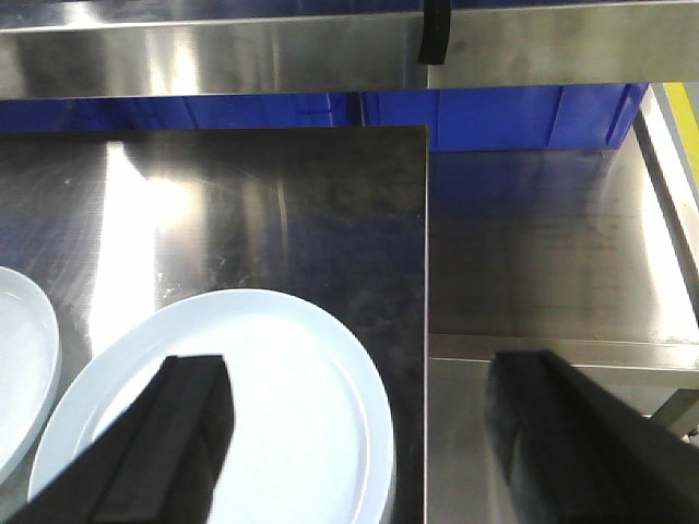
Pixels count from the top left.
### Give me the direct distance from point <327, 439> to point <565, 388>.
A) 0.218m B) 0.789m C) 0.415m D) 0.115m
A) 0.218m

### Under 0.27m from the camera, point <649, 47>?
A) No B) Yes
A) No

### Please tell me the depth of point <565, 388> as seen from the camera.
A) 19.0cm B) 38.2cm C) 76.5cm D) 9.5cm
D) 9.5cm

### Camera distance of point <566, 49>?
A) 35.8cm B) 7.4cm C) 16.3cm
A) 35.8cm

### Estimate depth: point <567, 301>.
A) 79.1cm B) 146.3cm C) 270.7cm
A) 79.1cm

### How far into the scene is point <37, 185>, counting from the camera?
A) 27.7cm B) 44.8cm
B) 44.8cm

